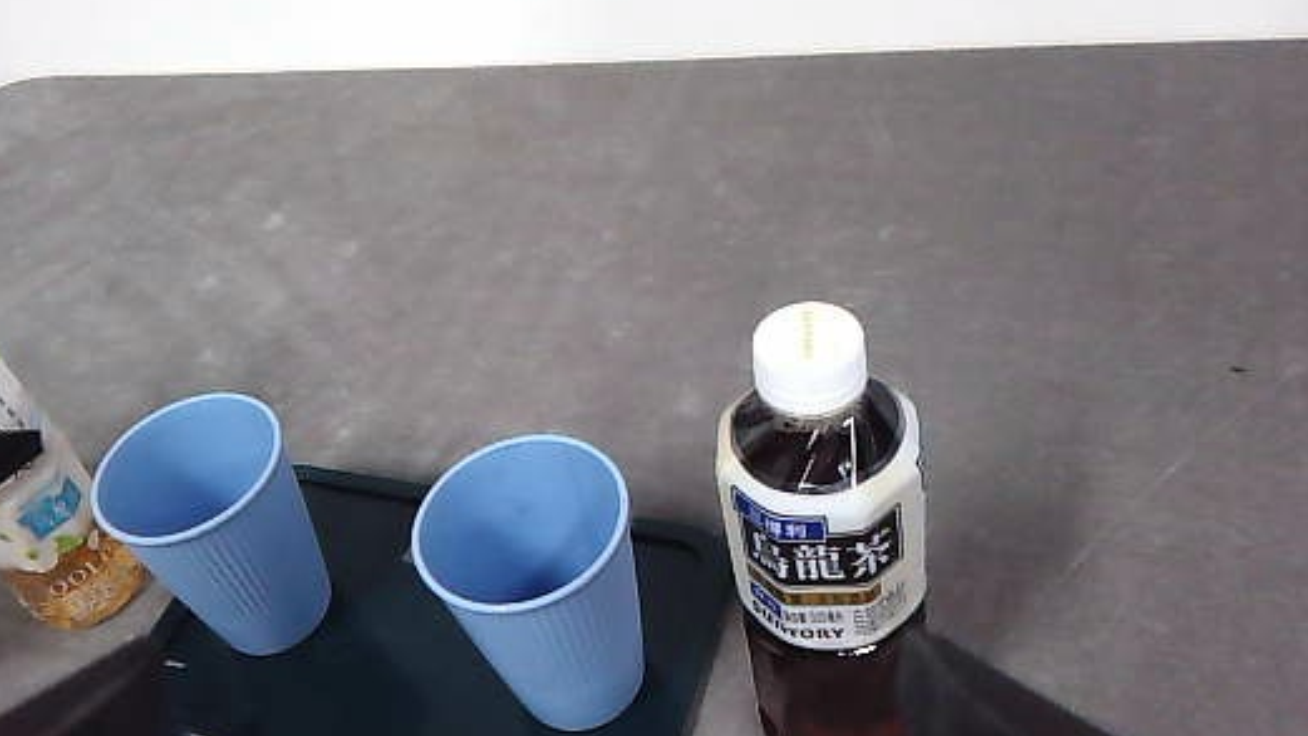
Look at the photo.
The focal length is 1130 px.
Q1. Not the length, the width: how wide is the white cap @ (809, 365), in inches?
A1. Approximately 1.2 inches

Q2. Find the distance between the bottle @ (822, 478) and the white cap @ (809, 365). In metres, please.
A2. Approximately 0.034 metres

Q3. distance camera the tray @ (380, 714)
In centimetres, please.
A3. Approximately 49.7 centimetres

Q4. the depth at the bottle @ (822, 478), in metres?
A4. Approximately 0.320 metres

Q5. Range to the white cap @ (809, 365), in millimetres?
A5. Approximately 308 millimetres

